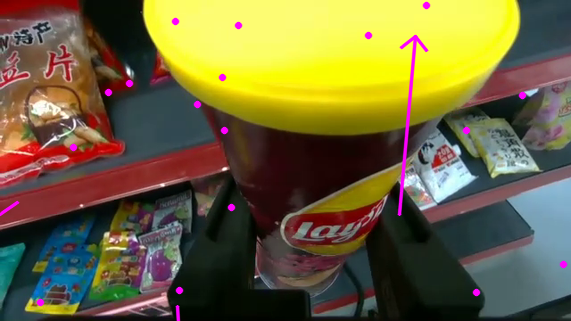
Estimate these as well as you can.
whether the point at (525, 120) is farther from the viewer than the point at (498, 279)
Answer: no
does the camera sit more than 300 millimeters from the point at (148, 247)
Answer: yes
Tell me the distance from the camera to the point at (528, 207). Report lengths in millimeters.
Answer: Close to 1268 millimeters.
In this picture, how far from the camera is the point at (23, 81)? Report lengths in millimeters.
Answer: Looks like 353 millimeters.
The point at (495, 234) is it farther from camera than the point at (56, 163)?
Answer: yes
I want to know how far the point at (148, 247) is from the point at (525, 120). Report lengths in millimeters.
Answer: About 1068 millimeters, straight-line.
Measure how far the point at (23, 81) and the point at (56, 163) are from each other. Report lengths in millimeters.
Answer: That's roughly 107 millimeters.
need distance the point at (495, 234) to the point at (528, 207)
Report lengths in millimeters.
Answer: Somewhere around 323 millimeters.
